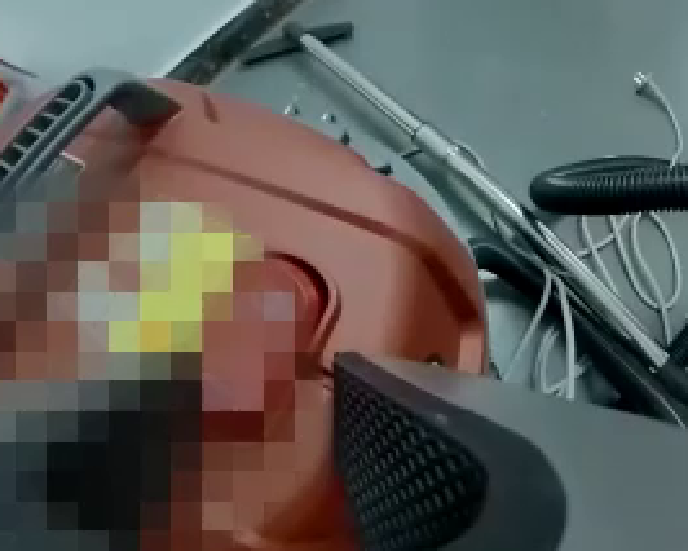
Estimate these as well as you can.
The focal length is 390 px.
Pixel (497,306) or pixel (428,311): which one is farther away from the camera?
pixel (497,306)
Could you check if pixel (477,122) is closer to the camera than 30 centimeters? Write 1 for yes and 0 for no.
0
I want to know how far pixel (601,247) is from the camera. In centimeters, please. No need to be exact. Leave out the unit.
54
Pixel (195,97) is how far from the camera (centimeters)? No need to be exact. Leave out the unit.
16
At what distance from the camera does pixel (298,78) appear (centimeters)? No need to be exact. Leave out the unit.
73
